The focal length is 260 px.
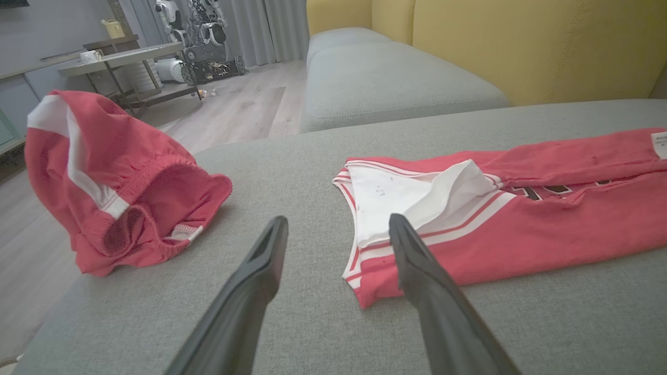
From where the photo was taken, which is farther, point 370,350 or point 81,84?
point 81,84

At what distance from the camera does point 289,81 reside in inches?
100.11

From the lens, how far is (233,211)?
31.2cm

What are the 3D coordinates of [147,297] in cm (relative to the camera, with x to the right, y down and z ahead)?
(-17.0, 10.1, 23.3)

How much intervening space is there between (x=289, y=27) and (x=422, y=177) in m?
3.68

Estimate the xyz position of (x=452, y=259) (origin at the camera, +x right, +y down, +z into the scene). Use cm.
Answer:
(9.6, 5.8, 20.7)

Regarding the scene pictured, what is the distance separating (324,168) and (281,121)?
1.37 m

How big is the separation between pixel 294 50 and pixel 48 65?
2453 millimetres

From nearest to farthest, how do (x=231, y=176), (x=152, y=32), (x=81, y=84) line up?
1. (x=231, y=176)
2. (x=81, y=84)
3. (x=152, y=32)

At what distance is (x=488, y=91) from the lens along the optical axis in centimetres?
69.2

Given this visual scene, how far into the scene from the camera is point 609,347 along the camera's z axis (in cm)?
16.3

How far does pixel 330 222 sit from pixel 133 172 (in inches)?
8.08

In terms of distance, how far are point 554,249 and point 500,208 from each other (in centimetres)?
5.1

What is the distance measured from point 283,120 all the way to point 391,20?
3.408 ft

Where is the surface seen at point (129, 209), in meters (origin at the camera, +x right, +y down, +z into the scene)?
(-0.202, 0.022, 0.257)

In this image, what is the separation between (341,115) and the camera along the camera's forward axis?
26.52 inches

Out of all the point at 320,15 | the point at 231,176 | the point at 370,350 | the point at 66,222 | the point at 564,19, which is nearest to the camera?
the point at 370,350

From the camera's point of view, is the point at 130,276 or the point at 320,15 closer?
the point at 130,276

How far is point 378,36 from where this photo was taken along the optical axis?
1801mm

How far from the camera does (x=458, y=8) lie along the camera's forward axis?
95.8cm

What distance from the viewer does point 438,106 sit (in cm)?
66.0

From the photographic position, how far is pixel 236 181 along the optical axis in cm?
37.0
